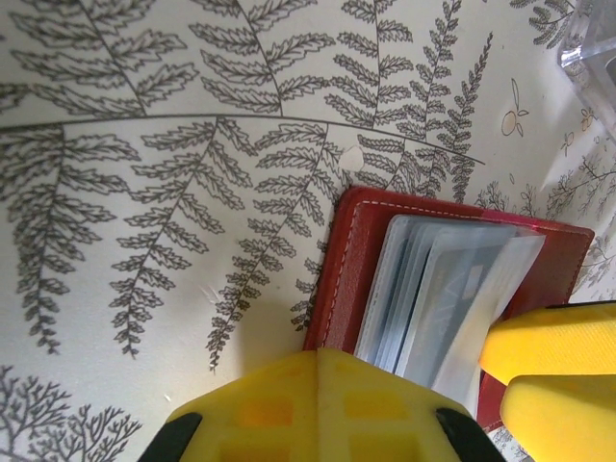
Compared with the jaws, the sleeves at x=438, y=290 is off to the right.
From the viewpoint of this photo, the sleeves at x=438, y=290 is 4.3 inches away.
